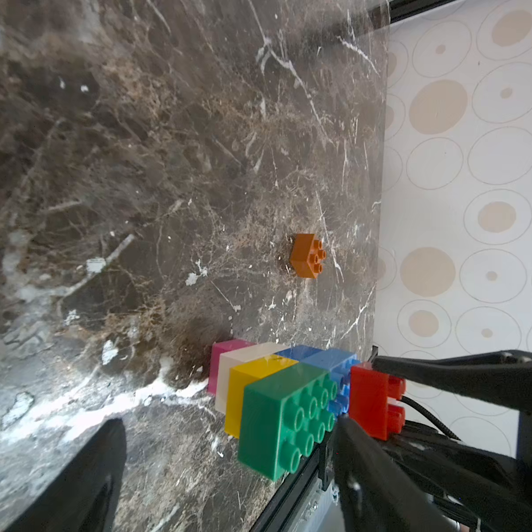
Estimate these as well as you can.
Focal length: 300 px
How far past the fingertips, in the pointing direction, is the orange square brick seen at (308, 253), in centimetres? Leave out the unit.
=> 20.1
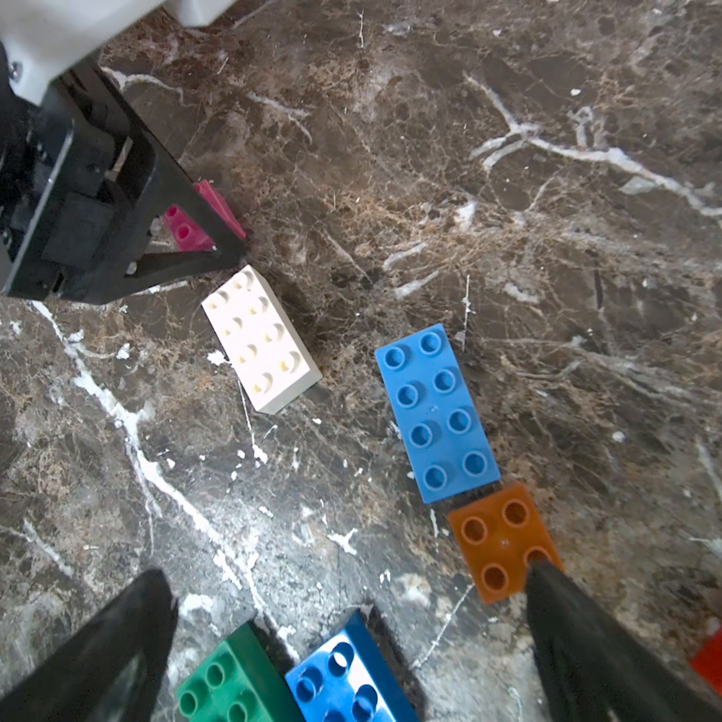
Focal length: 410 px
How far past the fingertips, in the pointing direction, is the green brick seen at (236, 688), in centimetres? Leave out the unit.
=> 3.1
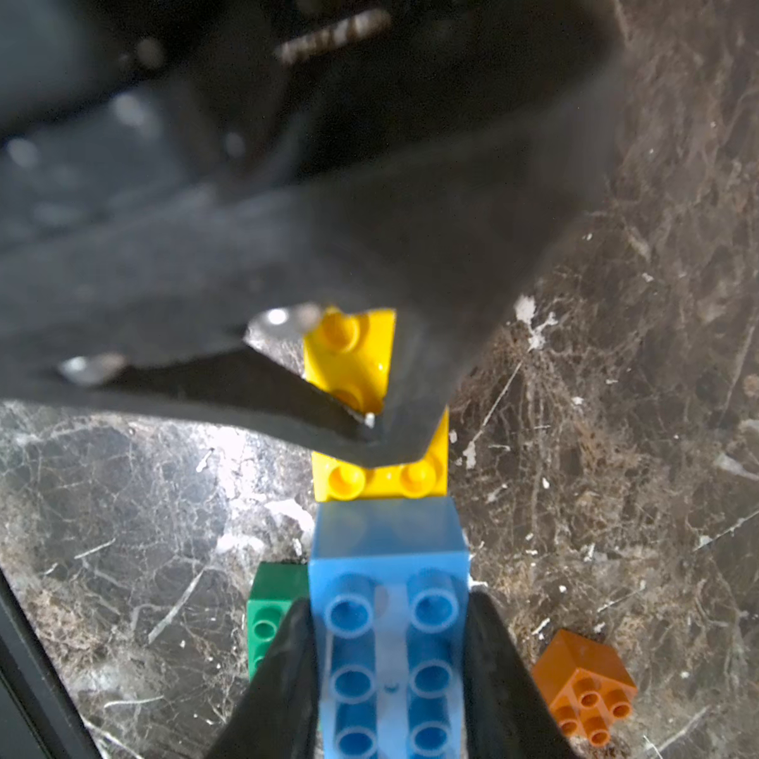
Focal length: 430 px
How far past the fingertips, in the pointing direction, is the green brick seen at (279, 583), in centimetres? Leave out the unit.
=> 5.3
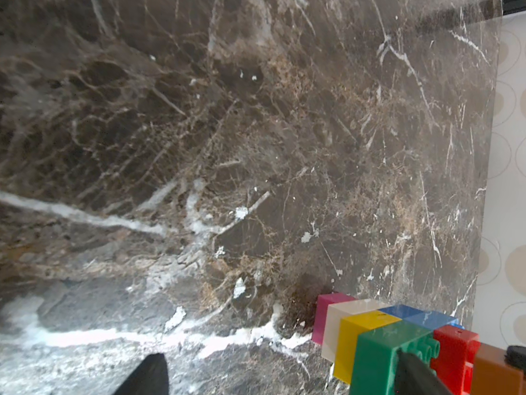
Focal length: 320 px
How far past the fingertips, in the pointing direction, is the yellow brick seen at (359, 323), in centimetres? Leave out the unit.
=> 6.8
